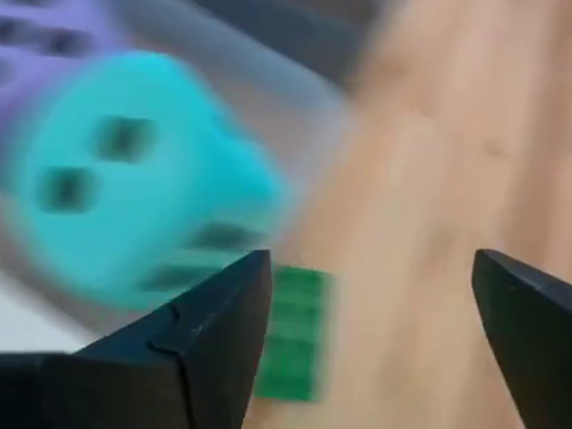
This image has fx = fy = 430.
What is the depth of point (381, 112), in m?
0.30
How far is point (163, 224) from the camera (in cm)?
14.1
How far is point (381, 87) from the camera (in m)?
0.31
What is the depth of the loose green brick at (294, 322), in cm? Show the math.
Real span ≈ 6.1 cm
Edges: (284, 399), (302, 268)
Apparent span = √((302 - 284)² + (399 - 268)²) = 132 px
Distance = focal length · real span / apparent span = 430 · 6.1 / 132 = 19.9 cm
